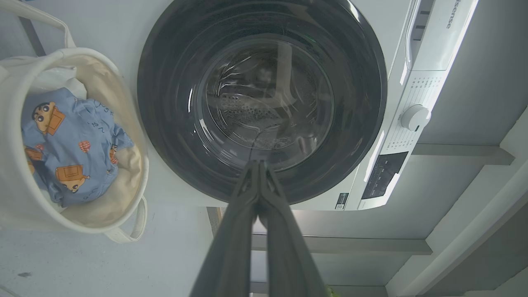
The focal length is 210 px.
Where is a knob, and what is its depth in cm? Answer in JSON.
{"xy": [414, 118], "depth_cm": 41.3}
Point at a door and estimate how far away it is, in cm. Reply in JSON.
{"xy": [264, 99], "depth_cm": 46.5}
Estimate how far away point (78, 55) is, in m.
0.304
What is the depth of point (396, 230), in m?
1.985
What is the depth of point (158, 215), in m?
0.951
